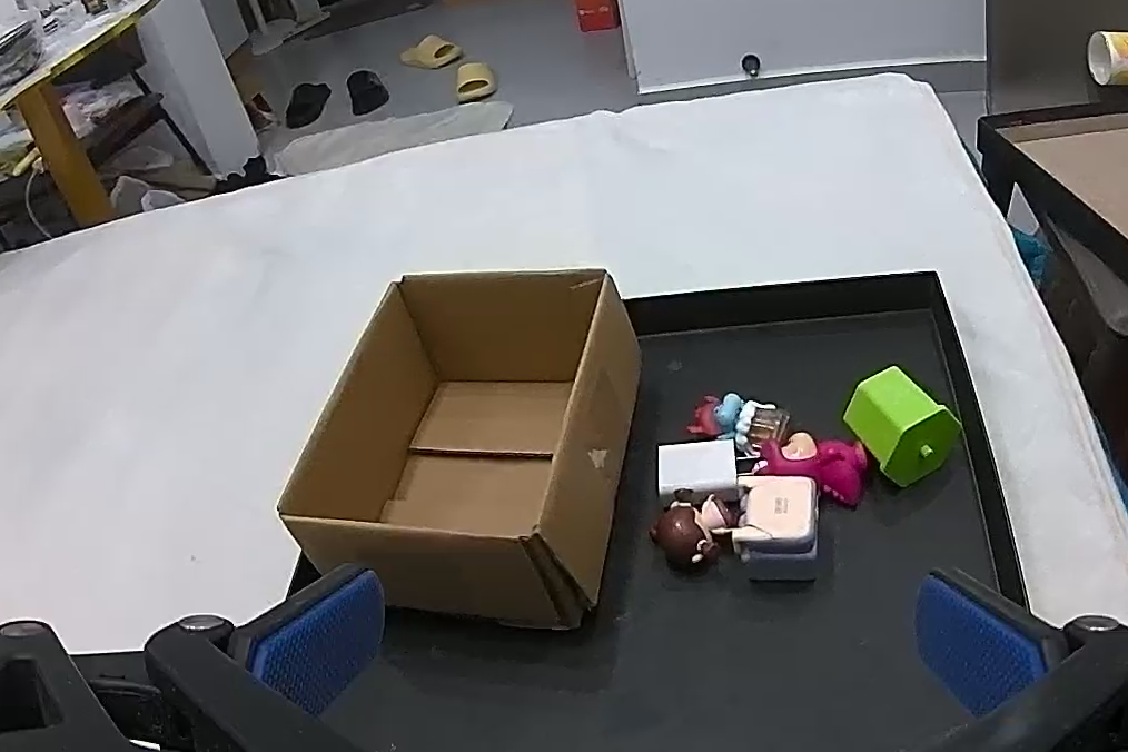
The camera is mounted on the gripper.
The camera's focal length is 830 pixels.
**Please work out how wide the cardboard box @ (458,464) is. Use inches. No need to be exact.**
around 7 in

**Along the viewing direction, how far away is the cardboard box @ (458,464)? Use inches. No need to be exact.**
around 21 in

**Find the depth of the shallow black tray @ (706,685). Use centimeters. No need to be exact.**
around 40 cm

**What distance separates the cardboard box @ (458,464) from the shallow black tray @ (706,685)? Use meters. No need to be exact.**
around 0.22 m

